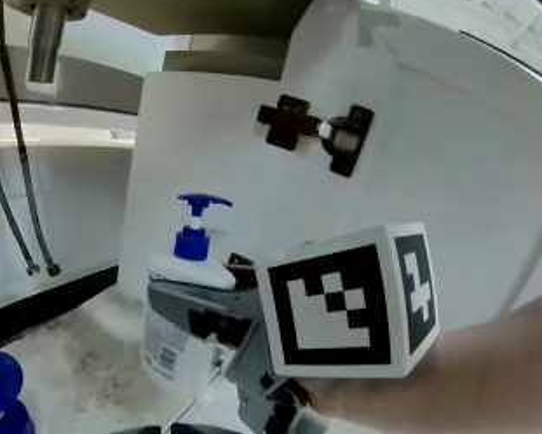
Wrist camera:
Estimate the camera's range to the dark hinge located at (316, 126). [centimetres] Approximately 25.9 centimeters.
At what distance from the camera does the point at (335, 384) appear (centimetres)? Approximately 13.7 centimeters.
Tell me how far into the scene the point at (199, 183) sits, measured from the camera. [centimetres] Approximately 32.1 centimeters.
